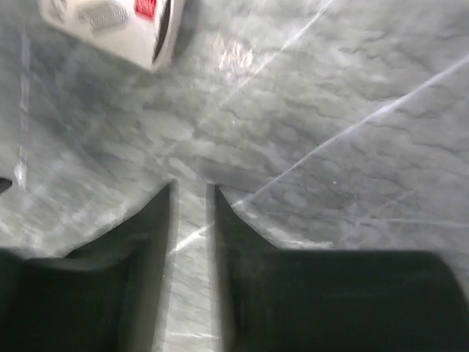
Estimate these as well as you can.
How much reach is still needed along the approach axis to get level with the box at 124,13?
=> 3.8 cm
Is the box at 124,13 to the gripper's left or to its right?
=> Left
